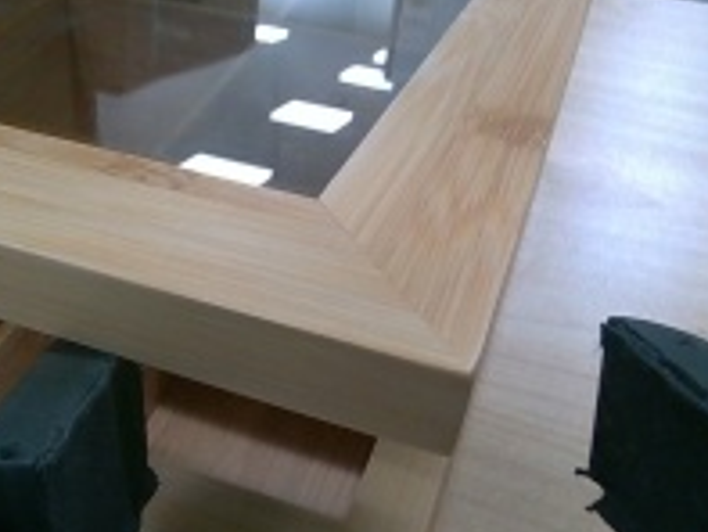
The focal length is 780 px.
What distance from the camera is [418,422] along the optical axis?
2.88 inches

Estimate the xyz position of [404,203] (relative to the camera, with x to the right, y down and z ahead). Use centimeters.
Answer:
(0.6, -0.7, 9.0)

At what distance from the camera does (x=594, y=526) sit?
0.633 ft

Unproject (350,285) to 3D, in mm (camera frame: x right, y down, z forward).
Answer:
(0, 2, 75)

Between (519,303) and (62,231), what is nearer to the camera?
(62,231)

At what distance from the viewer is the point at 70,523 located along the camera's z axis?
0.067 meters

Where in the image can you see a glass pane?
[141, 37]

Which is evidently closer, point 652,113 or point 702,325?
point 702,325

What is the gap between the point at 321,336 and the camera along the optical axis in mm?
68

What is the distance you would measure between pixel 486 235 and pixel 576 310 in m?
0.170

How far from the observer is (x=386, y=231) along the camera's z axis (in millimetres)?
84

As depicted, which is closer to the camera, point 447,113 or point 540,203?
point 447,113

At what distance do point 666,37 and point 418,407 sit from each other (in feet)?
1.187

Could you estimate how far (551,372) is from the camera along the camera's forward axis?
0.229 metres

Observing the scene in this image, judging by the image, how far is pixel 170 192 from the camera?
0.084m

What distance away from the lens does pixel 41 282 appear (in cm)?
7.5

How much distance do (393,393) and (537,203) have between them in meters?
0.227
